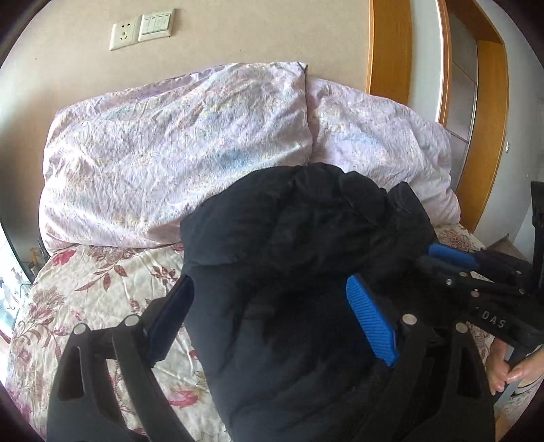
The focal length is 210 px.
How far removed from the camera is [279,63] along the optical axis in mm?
359

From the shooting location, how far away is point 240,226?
20.1cm

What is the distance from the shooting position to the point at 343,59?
39.6 cm

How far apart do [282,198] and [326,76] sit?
41.7 cm

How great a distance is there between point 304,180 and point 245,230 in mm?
93

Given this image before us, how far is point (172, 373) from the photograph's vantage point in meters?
0.166

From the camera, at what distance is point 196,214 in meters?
0.282

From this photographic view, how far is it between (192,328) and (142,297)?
142 millimetres

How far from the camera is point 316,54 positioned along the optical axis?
0.385 m

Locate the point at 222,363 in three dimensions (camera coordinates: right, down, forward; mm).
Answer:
(-37, 110, 133)

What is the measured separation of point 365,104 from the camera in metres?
0.388

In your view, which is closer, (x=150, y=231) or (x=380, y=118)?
(x=150, y=231)

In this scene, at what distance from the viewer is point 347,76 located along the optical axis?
423 mm

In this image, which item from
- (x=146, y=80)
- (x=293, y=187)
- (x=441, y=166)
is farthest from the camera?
(x=441, y=166)

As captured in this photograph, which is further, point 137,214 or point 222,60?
point 222,60

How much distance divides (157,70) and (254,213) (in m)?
0.438

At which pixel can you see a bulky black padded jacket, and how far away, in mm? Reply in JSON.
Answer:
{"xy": [306, 238], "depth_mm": 188}

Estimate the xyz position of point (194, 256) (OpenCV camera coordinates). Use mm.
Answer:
(-81, 36, 210)

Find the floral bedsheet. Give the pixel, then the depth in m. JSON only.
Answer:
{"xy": [101, 299], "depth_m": 0.222}
